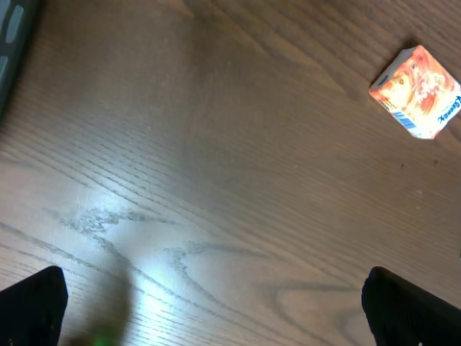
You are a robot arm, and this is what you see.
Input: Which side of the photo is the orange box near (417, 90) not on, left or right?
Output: left
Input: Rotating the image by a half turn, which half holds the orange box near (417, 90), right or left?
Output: left
